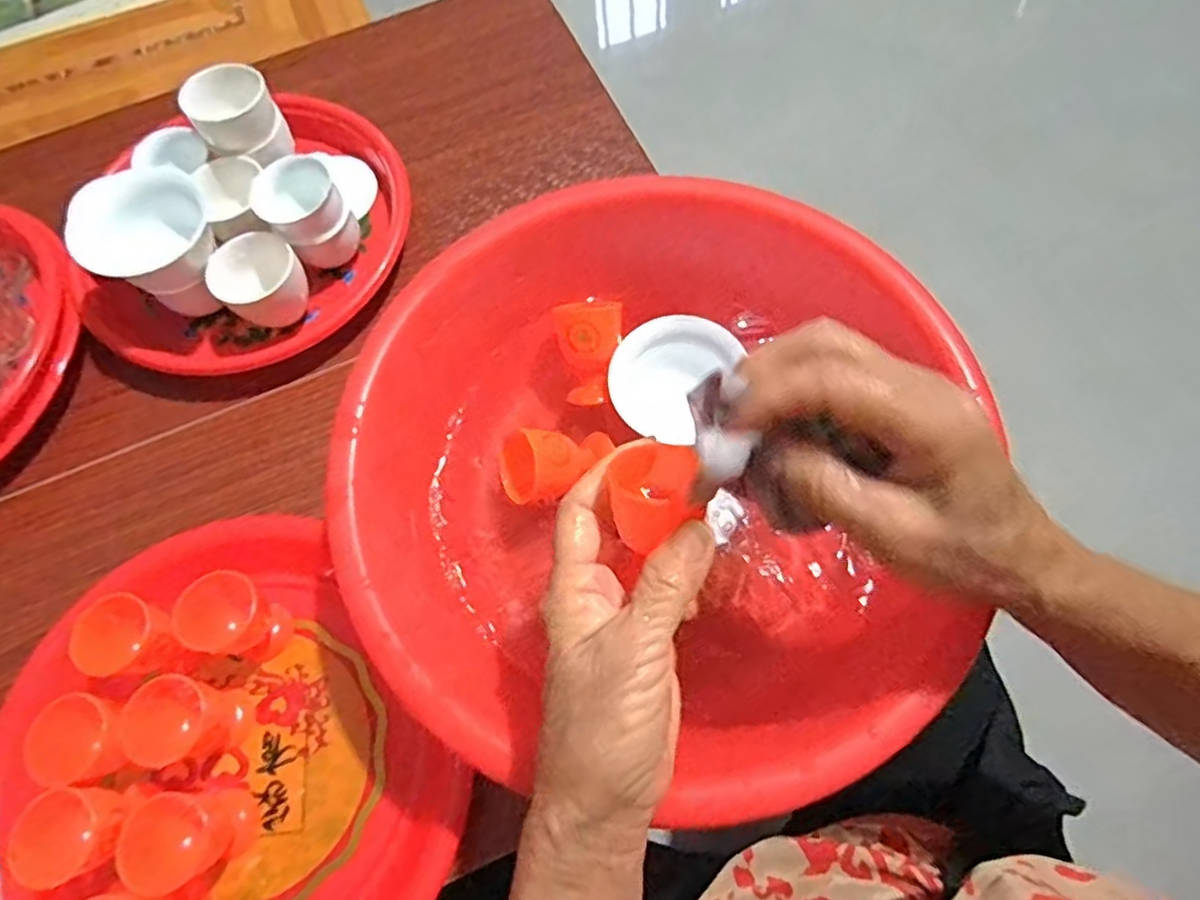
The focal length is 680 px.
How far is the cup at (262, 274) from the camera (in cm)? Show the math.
Edges: (204, 279), (307, 279)
True span: about 7.1 cm
Span in pixels = 307 - 204 = 103 px
Depth = focal length * true span / span in pixels = 680 * 7.1 / 103 = 46.9 cm
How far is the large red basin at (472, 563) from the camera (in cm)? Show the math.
Edges: (332, 434), (1005, 434)
True span: about 36.8 cm
Span in pixels = 1005 - 332 = 673 px
Depth = focal length * true span / span in pixels = 680 * 36.8 / 673 = 37.2 cm
